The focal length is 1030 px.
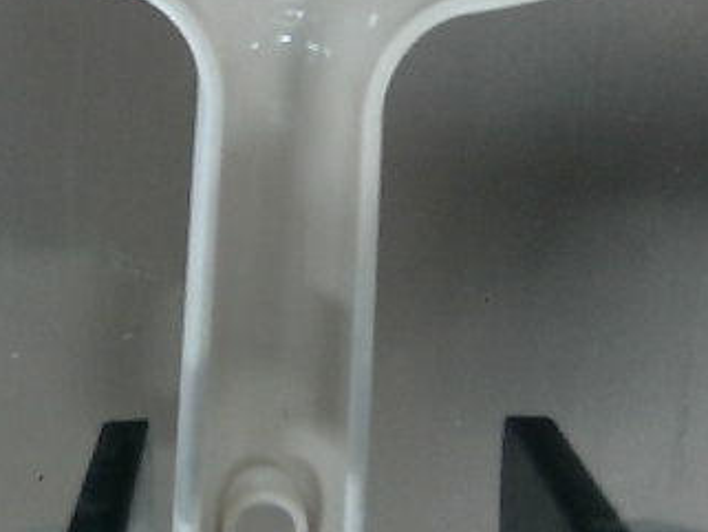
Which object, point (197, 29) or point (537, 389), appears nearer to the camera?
point (197, 29)

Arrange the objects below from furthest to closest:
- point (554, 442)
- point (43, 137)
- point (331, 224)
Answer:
point (43, 137) → point (331, 224) → point (554, 442)

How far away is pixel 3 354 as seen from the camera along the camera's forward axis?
243 mm

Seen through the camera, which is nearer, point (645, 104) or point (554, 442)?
point (554, 442)

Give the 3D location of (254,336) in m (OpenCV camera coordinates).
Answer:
(-0.016, 0.011, 0.168)

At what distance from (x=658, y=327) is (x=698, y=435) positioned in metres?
0.032

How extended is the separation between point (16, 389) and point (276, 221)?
11.1 cm

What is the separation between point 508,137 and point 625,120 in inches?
1.09

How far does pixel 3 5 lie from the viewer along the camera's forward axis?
221 millimetres

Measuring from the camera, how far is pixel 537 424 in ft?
0.495

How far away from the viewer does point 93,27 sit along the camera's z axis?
225 mm

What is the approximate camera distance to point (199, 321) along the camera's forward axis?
165mm

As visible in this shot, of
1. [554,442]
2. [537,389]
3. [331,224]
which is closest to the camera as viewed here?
[554,442]

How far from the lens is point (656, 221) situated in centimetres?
25.4

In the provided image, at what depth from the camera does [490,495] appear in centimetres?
26.9

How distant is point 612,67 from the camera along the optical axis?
0.243 m

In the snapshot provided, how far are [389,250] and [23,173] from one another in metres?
0.088

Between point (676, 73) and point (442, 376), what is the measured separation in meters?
0.090

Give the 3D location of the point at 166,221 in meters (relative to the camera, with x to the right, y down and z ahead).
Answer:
(-0.044, -0.010, 0.239)

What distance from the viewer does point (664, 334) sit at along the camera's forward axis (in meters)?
0.263

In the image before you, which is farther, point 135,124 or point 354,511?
point 135,124

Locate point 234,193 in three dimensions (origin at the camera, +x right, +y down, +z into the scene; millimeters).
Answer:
(-19, -12, 165)

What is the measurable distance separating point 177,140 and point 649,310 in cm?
12.2
